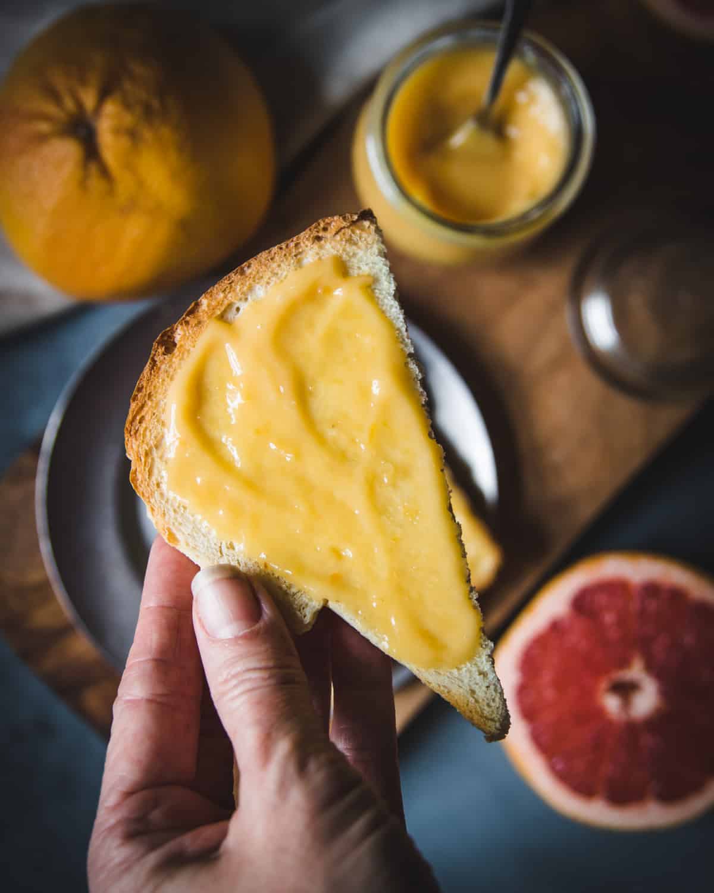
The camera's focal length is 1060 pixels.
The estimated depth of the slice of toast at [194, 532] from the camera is 0.270 m.
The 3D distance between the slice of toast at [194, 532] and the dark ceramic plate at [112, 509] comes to 0.086 m.
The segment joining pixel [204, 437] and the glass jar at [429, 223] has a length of 0.096 m.
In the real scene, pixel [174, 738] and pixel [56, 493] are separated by 0.105 m, point to point.
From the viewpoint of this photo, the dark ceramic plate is 0.347 m away.
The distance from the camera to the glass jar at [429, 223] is 0.306 m.
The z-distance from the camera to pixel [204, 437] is 0.261 m.
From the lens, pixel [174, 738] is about 0.271 m away.
